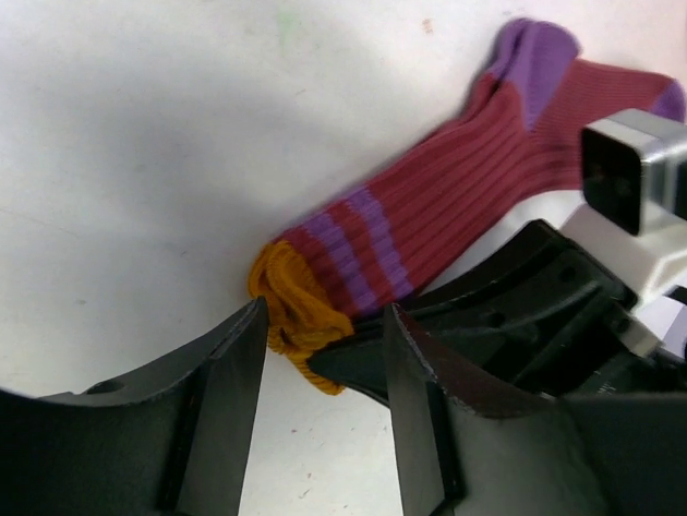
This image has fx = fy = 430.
(1) how far away is point (626, 263) from the camera in this shot
Solution: roughly 17.4 centimeters
(2) what's the gap in depth from point (69, 399) to point (272, 215)
Solution: roughly 10.5 centimeters
(3) I want to know how far point (69, 399) is from point (546, 211).
Solution: roughly 28.1 centimeters
(4) Estimate the distance that separates point (76, 275) and point (272, 215).
Solution: roughly 7.0 centimeters
(5) Estimate how far point (320, 348) lies from point (545, 387) in the physical scene.
Solution: roughly 9.8 centimeters
(6) What's the camera depth reading for point (320, 348)?
Solution: roughly 18.7 centimeters
